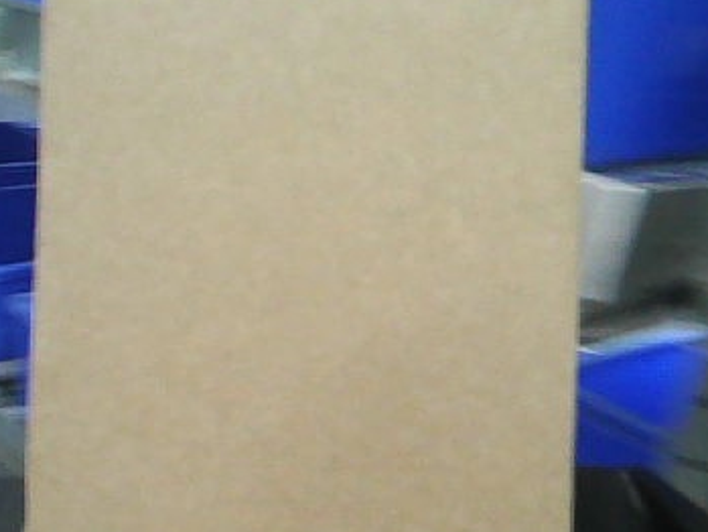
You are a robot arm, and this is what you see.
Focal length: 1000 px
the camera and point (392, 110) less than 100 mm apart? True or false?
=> true
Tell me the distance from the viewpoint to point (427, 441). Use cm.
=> about 8.8 cm
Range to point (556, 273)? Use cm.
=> about 9.0 cm
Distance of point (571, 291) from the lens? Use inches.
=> about 3.6 in
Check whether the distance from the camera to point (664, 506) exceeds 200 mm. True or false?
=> false
